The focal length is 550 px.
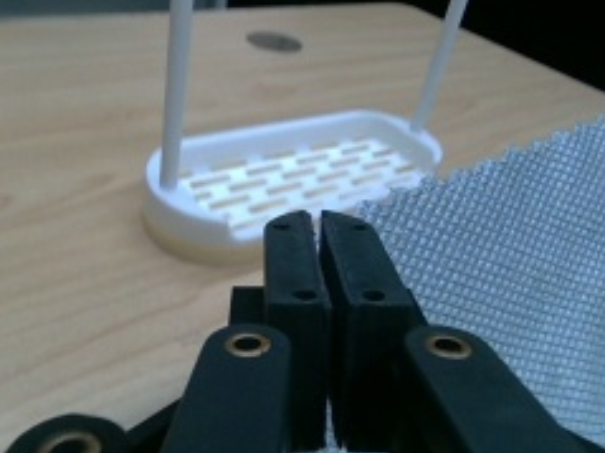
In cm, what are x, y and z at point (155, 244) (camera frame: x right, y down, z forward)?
(-6.5, 0.8, 23.8)

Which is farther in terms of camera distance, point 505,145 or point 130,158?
point 505,145

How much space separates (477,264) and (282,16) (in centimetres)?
43.7

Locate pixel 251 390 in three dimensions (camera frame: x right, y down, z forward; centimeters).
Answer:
(-0.6, 1.9, 6.2)

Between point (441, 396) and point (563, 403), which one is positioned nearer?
point (441, 396)

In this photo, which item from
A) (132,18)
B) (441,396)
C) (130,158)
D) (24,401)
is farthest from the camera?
(132,18)

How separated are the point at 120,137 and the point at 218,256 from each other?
11.6 centimetres

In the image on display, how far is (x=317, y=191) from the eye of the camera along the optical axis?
275mm

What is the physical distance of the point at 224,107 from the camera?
357 millimetres

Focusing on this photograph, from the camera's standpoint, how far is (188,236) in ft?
0.742

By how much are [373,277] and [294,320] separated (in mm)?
15

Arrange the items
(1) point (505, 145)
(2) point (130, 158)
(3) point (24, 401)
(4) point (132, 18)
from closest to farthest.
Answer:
1. (3) point (24, 401)
2. (2) point (130, 158)
3. (1) point (505, 145)
4. (4) point (132, 18)

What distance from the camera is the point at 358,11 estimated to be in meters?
0.611

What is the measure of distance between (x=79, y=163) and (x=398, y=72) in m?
0.295

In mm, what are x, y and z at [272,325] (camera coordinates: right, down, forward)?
(-4, 14, 79)

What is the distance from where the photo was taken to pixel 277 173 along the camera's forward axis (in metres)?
0.281

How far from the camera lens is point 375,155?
31.5cm

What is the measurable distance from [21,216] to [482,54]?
47.3cm

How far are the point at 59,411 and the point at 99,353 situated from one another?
0.083 feet

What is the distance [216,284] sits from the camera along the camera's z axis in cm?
22.6

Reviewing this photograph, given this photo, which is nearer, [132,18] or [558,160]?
[558,160]

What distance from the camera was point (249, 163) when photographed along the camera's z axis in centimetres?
28.3

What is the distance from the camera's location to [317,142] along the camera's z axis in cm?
31.6
